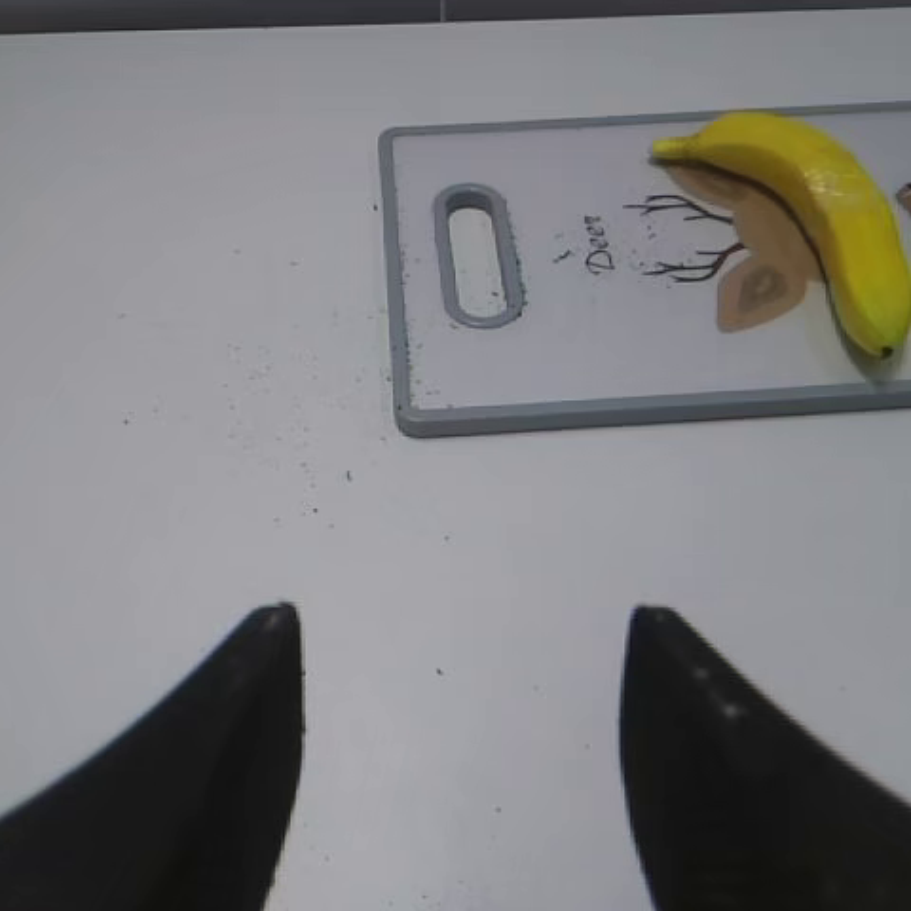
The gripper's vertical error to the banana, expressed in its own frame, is 0.4 inches up.
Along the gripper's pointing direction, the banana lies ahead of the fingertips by 13.9 inches.
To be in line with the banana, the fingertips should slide 7.4 inches to the right.
